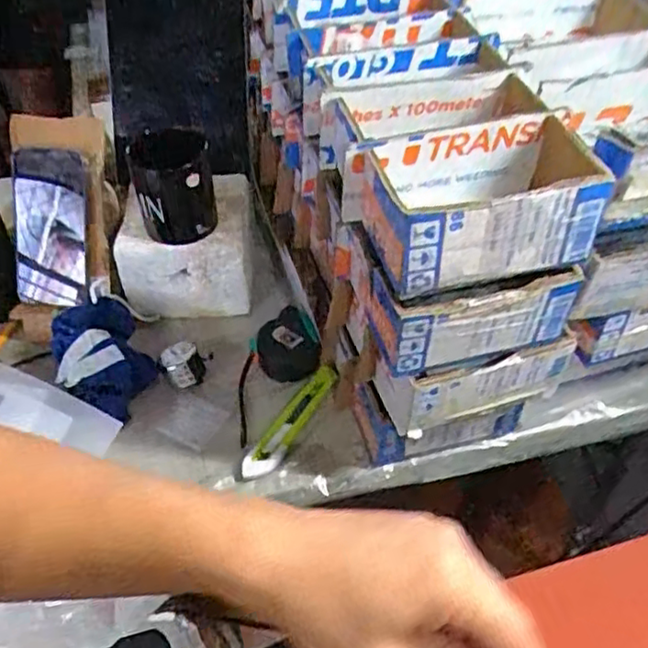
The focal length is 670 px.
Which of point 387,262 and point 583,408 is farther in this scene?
point 583,408

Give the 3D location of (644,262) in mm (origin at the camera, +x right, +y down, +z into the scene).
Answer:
(266, -51, 559)

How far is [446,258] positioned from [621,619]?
268 mm

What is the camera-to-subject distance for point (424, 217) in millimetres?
447

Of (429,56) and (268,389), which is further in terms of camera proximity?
(268,389)

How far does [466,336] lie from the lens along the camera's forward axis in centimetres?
53.9

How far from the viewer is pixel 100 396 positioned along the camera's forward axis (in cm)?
72.3

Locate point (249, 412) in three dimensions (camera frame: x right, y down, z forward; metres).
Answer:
(-0.080, 0.095, 0.721)

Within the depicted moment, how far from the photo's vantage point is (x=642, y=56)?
645 millimetres

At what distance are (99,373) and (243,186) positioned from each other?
0.933 feet

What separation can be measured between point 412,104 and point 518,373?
0.248 metres

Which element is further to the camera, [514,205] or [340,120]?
[340,120]

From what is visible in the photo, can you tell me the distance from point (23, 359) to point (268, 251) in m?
0.340

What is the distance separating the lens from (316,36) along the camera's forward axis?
2.218 feet

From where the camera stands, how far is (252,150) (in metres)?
0.856

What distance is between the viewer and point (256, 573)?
0.288 m

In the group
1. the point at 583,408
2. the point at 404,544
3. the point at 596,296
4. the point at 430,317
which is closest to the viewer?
the point at 404,544

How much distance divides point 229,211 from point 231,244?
51 mm

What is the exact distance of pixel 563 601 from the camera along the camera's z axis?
44.5cm

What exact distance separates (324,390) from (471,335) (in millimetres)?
246

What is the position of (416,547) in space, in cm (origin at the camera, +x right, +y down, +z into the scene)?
(4.0, 9.7, 29.2)

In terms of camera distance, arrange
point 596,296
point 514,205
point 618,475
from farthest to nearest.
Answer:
point 618,475, point 596,296, point 514,205

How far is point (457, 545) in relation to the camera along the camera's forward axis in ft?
0.992
